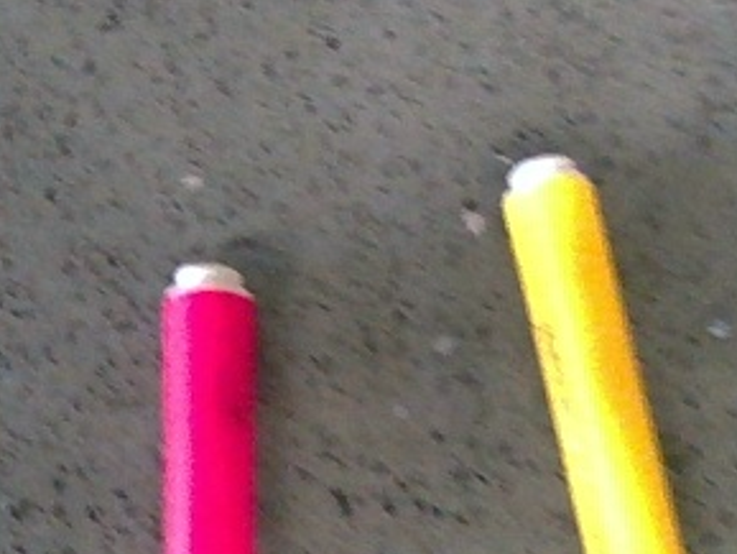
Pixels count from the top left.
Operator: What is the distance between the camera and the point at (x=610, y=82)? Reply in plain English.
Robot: It's roughly 0.196 m from the lens.
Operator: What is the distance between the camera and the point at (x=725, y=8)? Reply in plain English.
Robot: 0.198 m or so.
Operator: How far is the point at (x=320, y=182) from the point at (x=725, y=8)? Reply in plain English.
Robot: Estimated: 0.083 m.
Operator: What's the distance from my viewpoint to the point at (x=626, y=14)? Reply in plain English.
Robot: 0.200 m or so.
